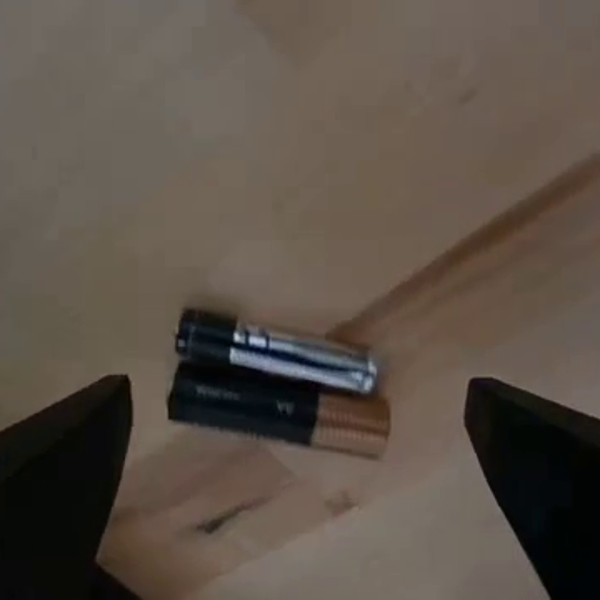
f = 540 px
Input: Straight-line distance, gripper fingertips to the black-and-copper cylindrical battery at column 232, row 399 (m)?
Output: Roughly 0.015m.
